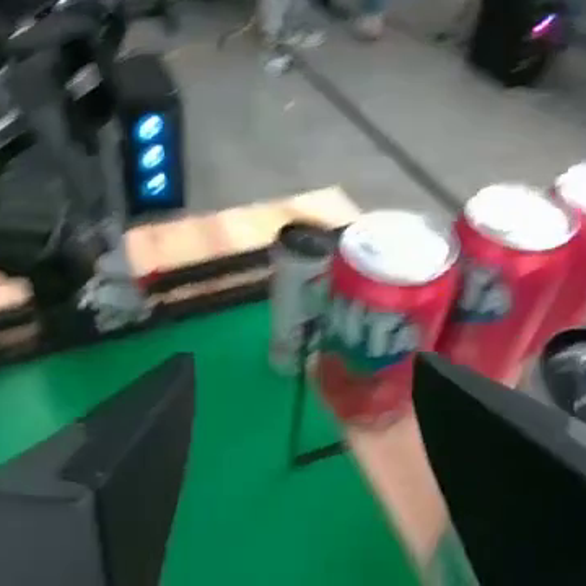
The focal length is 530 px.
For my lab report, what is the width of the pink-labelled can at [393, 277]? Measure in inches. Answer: 2.3 in
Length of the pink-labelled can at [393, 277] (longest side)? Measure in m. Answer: 0.125 m
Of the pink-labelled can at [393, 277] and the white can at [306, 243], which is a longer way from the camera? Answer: the white can
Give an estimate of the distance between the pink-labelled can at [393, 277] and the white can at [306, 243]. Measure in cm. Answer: 20.7 cm
